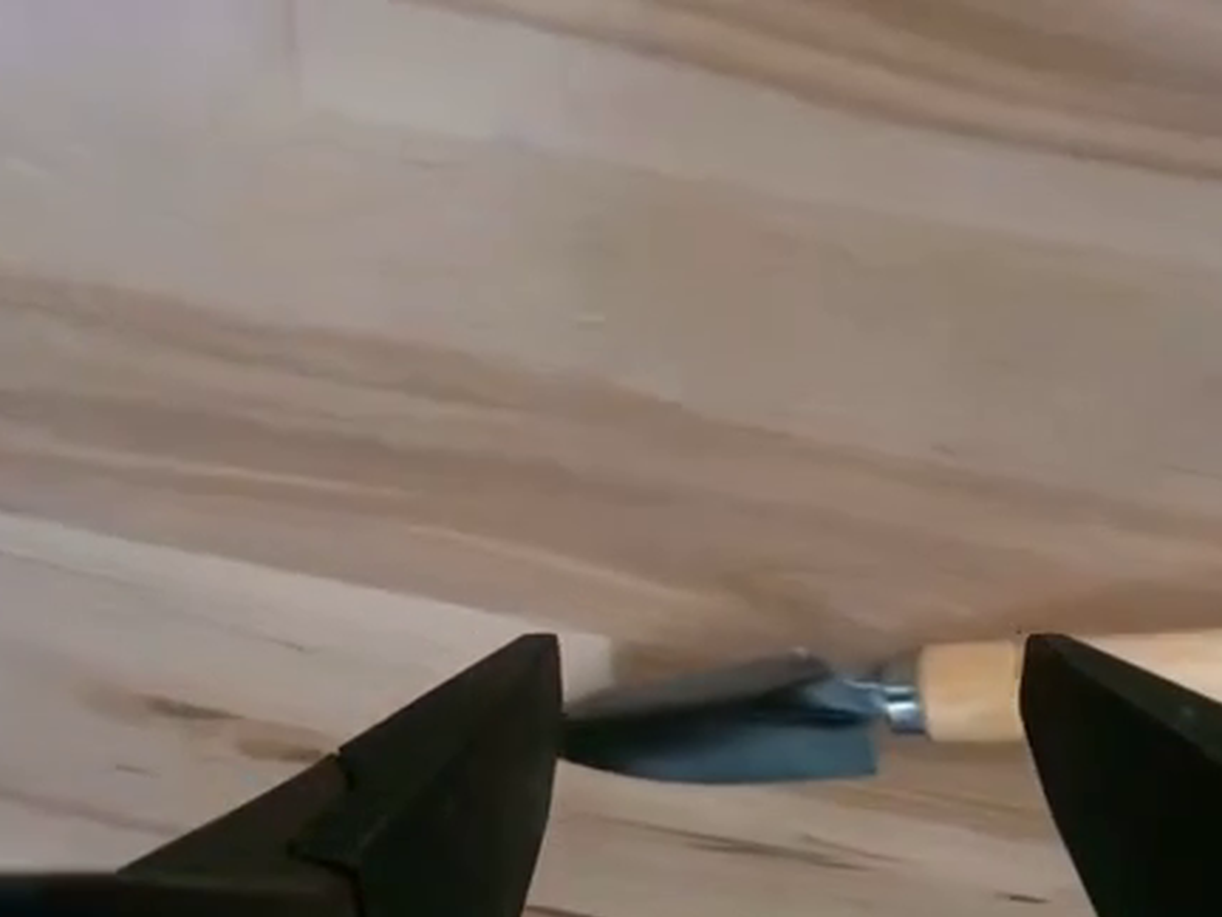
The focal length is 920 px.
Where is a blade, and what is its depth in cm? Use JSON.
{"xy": [765, 720], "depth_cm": 16.8}
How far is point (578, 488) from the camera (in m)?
0.162
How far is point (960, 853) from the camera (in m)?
0.192
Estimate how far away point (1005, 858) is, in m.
0.191
